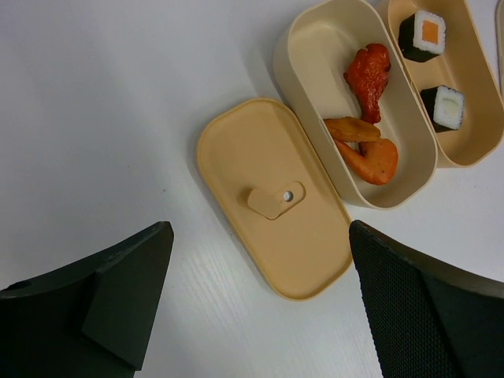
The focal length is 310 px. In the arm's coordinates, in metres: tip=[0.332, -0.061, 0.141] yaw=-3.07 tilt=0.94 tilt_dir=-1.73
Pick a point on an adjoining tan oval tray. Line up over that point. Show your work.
Adjoining tan oval tray: at (462, 68)
Spot straight below the gripper: (218, 216)
Error right in the image ≈ 0.266 m
Error up in the image ≈ 0.155 m
Image right, in the arm's axes = (cos(yaw), sin(yaw)) = (cos(-3.07), sin(-3.07)) = (-0.997, -0.072)
Image up, in the arm's axes = (-sin(yaw), cos(yaw)) = (0.072, -0.997)
Move = error right × image right + error up × image up = 0.266 × (-0.997, -0.072) + 0.155 × (0.072, -0.997) = (-0.254, -0.174) m
Target = tip + move = (0.332, -0.061) + (-0.254, -0.174) = (0.078, -0.235) m
Distance to move = √((-0.254)² + (-0.174)²) = 0.308 m
Lined up before moving (within 0.02 m)? 0.308 ≥ 0.02, so no
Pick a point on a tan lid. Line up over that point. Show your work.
Tan lid: at (263, 172)
Spot straight below the gripper: (218, 216)
Error right in the image ≈ 0.040 m
Error up in the image ≈ 0.038 m
Image right, in the arm's axes = (cos(yaw), sin(yaw)) = (cos(-3.07), sin(-3.07)) = (-0.997, -0.072)
Image up, in the arm's axes = (-sin(yaw), cos(yaw)) = (0.072, -0.997)
Move = error right × image right + error up × image up = 0.040 × (-0.997, -0.072) + 0.038 × (0.072, -0.997) = (-0.037, -0.041) m
Target = tip + move = (0.332, -0.061) + (-0.037, -0.041) = (0.295, -0.102) m
Distance to move = √((-0.037)² + (-0.041)²) = 0.055 m
Lined up before moving (within 0.02 m)? 0.055 ≥ 0.02, so no
